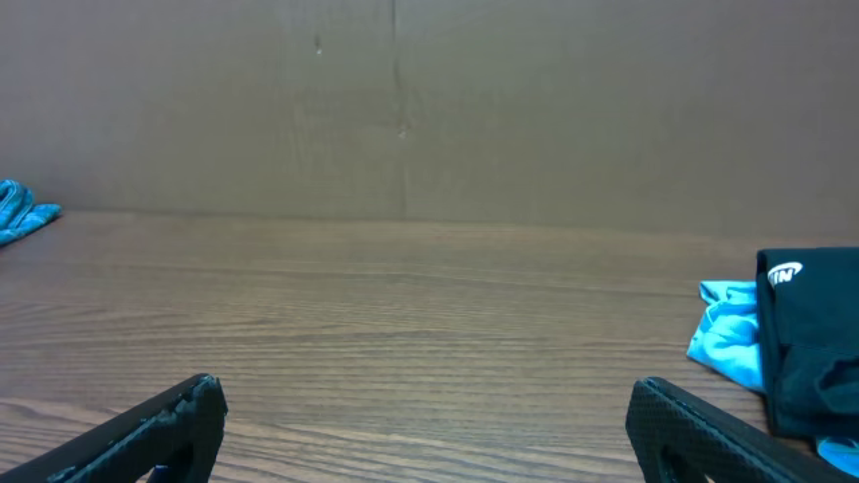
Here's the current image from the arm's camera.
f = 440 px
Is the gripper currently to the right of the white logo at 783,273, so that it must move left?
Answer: no
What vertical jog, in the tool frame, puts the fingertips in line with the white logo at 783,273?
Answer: down: 9.9 centimeters
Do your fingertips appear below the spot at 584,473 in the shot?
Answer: no
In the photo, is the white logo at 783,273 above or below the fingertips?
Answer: above
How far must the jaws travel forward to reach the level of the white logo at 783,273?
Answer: 23.9 centimeters
